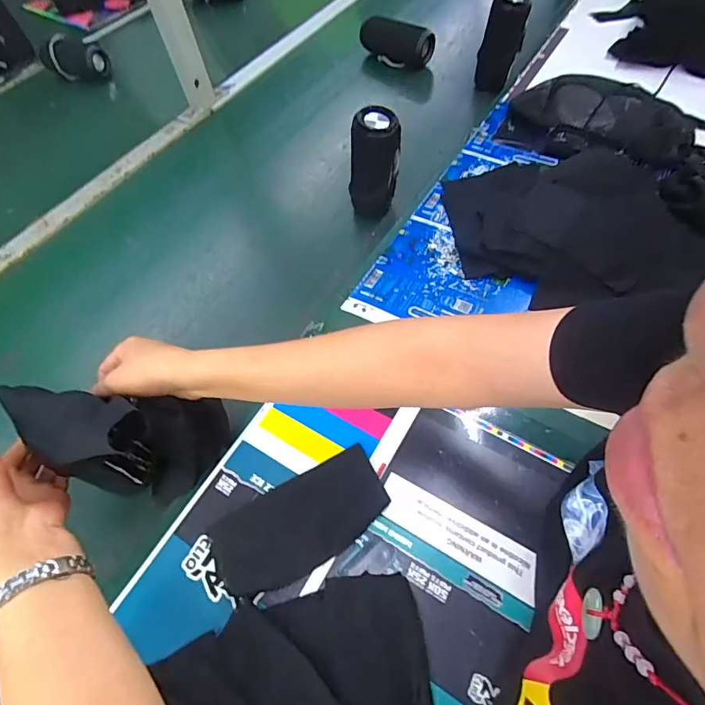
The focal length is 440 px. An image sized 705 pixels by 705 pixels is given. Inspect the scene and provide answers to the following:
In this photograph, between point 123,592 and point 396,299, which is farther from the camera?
point 396,299

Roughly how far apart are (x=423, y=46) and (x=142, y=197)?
59.6 cm

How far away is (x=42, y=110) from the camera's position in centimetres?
94.8

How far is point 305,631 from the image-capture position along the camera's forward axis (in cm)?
36.6

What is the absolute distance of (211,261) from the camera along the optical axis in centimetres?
65.5

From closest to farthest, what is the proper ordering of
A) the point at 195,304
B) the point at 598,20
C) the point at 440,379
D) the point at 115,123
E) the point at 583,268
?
the point at 440,379 < the point at 583,268 < the point at 195,304 < the point at 598,20 < the point at 115,123

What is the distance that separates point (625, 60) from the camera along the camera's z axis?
2.484 feet

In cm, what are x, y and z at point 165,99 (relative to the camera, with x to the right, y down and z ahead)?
(-48.3, -65.5, 112.1)

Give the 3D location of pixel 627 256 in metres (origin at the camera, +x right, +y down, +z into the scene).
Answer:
(0.319, -0.111, 0.514)

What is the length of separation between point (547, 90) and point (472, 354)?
61.7 centimetres

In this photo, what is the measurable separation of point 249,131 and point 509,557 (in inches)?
32.05

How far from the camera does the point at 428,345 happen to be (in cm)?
34.9

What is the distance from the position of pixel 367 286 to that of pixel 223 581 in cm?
37.5

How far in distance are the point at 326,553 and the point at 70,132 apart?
3.606 ft

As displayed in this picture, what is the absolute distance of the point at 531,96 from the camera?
0.730 m

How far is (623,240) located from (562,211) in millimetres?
76

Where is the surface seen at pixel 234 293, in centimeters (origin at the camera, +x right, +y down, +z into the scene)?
(-17.0, -8.6, 62.9)

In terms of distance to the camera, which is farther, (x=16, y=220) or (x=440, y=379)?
(x=16, y=220)

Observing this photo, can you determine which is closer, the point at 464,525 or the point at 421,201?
the point at 464,525

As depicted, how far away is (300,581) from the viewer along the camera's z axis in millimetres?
414

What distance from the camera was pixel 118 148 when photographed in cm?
104.6

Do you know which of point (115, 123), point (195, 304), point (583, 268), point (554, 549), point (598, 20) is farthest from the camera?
point (115, 123)

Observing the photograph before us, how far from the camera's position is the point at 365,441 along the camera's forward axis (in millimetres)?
473
